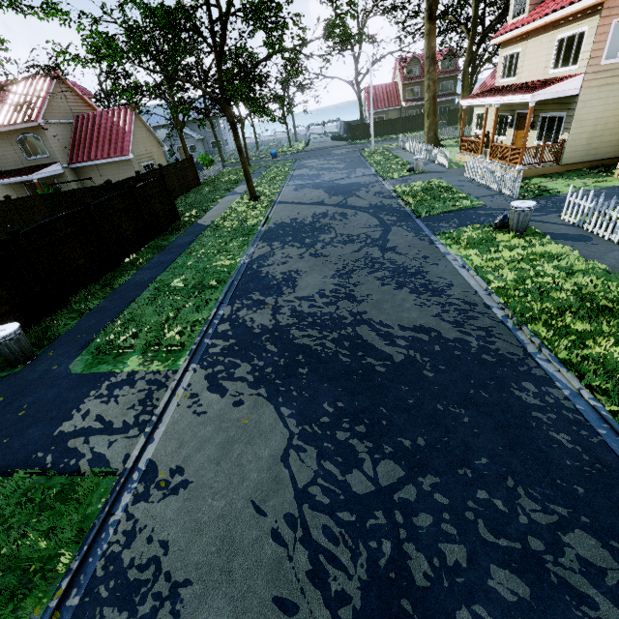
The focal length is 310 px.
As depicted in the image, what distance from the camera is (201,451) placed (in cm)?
486

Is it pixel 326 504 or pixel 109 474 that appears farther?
pixel 109 474

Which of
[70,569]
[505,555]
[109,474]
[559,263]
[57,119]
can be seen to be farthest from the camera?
[57,119]

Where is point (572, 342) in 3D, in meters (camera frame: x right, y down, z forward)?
(4.67, 0.59, 5.51)

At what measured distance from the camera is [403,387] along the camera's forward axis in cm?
538

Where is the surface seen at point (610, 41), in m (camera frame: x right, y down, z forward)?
(12.05, -10.73, 12.38)

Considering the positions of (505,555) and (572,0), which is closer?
(505,555)

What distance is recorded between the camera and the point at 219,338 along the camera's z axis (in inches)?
293

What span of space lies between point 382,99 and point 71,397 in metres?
57.8

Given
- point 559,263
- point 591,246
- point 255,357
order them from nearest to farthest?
1. point 255,357
2. point 559,263
3. point 591,246

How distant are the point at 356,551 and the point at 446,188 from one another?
16.3 m

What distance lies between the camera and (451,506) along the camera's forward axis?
3.73 meters

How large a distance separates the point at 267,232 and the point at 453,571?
511 inches

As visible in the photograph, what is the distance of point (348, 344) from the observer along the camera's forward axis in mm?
6543

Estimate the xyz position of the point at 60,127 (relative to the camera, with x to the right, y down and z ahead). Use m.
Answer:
(-19.63, -14.37, 24.39)

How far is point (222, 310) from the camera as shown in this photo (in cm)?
858

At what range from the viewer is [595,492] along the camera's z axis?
3650 millimetres

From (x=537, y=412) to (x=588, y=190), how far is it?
12.4m

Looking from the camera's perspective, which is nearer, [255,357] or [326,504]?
[326,504]

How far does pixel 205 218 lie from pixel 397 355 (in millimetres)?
15036

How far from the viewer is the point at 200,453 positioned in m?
4.83

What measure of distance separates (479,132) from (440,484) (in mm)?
28073

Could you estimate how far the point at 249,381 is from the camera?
6035 mm
